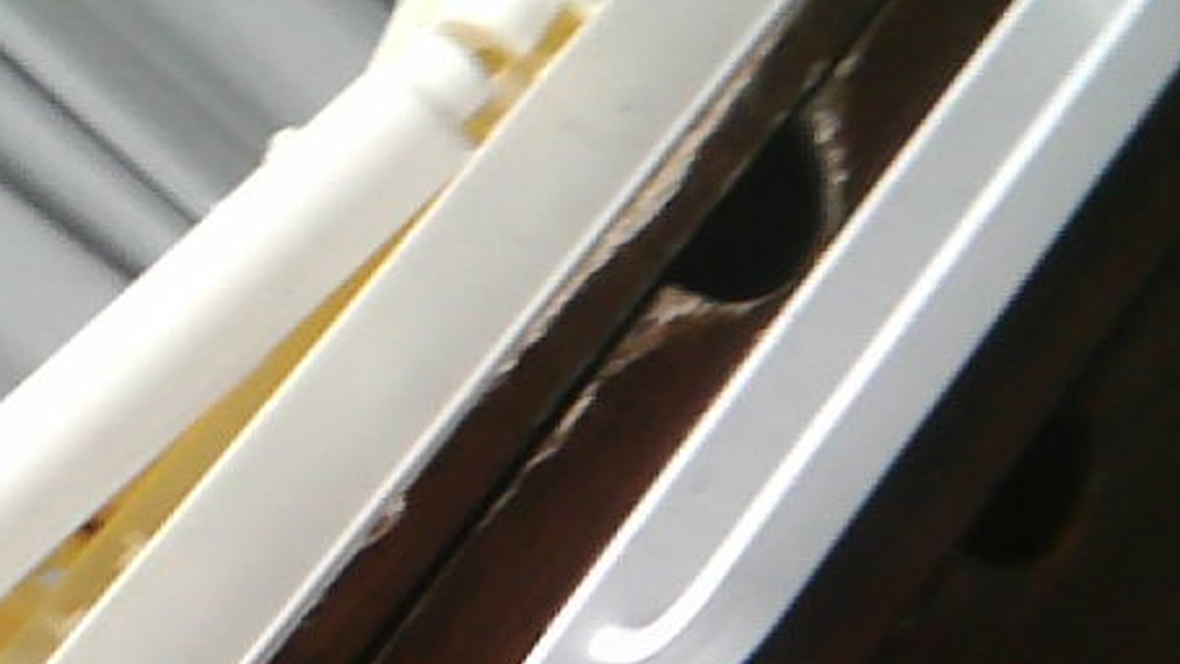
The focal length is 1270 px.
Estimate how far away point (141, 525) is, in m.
0.23
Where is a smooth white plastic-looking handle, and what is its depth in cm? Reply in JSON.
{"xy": [872, 341], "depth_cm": 22.2}
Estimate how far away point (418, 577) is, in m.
0.22
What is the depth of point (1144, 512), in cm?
25.9
